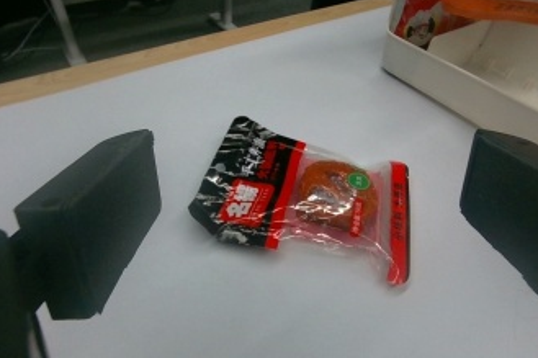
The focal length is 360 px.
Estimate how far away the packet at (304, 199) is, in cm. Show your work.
Physical size ~ 15.4 cm
Endpoints: (207, 171), (408, 230)
Size in pixels = sqrt((408 - 207)**2 + (230 - 171)**2) = 209 px
Distance = focal length * physical size / size in pixels = 360 * 15.4 / 209 = 26.5 cm
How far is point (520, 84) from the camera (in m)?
0.427
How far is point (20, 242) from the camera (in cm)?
6.0
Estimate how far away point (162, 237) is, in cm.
24.4
